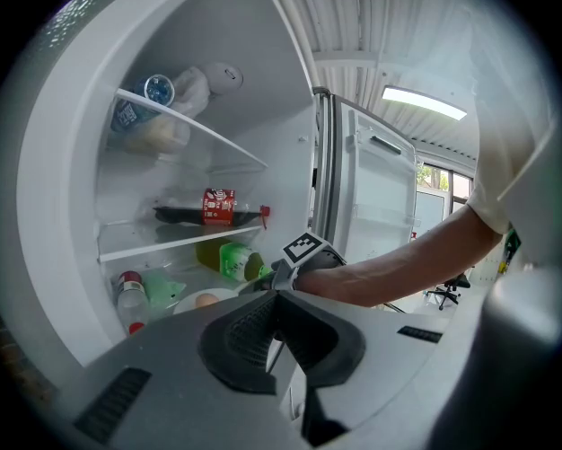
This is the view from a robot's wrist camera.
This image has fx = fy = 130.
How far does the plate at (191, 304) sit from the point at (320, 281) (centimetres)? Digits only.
28.2
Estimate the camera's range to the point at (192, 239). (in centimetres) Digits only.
20.9
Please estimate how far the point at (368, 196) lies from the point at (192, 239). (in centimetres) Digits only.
48.3
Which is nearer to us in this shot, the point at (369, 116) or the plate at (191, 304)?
plate at (191, 304)
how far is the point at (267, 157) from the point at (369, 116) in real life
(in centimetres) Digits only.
39.2
